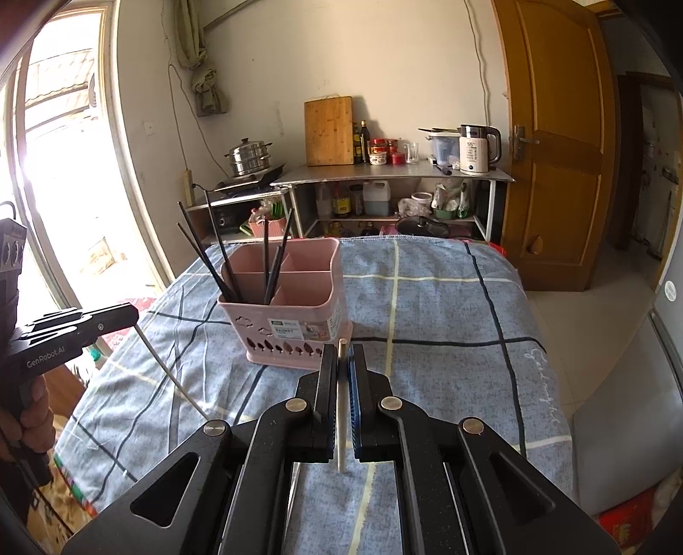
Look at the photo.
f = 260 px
measured depth of the point at (505, 242) = 1.3 m
farther from camera (the point at (143, 229) vs the point at (369, 366)) = the point at (143, 229)
farther target (the point at (318, 506), the point at (395, 213)) = the point at (395, 213)
the point at (293, 157) camera depth = 1.6 m
